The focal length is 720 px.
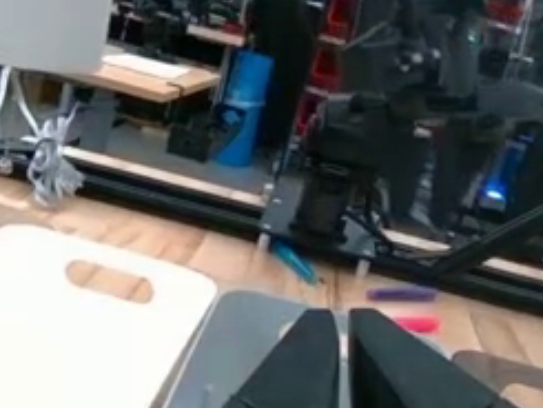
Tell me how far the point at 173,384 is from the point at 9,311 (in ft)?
0.460

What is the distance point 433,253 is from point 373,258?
0.071 meters

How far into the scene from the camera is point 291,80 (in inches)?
141.79

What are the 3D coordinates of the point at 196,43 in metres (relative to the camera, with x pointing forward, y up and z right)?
(3.558, 0.789, -0.370)

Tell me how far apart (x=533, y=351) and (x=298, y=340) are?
2.077 feet

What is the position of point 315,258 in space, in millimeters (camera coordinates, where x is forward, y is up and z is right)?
(761, -58, 47)

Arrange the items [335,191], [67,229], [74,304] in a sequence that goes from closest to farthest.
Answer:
[74,304] < [67,229] < [335,191]

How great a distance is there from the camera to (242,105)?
354.4 centimetres

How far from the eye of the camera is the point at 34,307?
410 millimetres

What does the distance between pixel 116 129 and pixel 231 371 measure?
10.506ft

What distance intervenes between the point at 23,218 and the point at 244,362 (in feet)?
1.097

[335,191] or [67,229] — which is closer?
[67,229]

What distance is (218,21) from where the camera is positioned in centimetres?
354.1

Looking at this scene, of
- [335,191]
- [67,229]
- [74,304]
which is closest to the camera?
[74,304]

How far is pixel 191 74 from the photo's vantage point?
2.187 meters

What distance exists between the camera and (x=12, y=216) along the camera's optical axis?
2.030 feet

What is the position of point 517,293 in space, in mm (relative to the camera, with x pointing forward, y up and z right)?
(764, -97, 264)

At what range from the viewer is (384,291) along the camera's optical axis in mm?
720

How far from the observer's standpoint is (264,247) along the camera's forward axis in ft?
2.475

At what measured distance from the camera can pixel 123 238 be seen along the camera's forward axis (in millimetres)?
684

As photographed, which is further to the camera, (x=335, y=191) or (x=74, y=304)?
(x=335, y=191)
